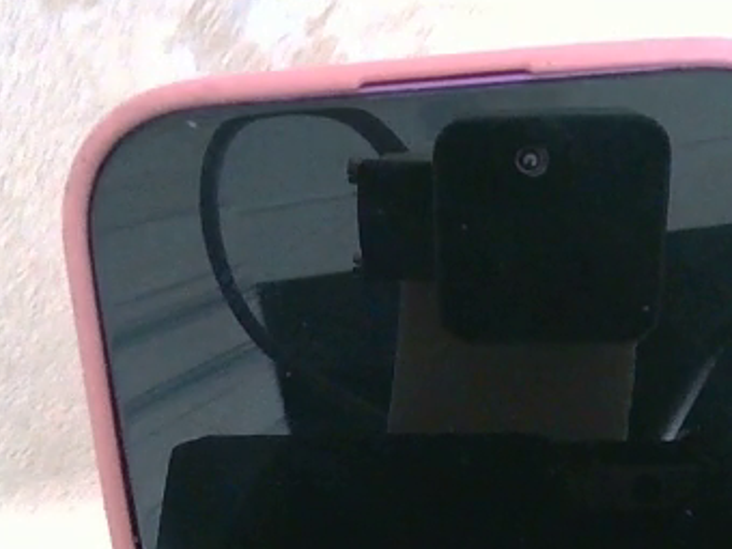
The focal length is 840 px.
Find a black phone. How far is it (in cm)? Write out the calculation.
Pixel: (550, 203)
Opposite edges: (435, 227), (666, 227)
Size in pixels = 666 - 435 = 231 px
Actual size ≈ 2.2 cm
Depth = focal length · actual size / size in pixels = 840 · 2.2 / 231 = 8.0 cm
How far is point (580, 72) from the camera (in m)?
0.080
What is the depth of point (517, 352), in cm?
8.3
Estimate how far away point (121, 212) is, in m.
0.082
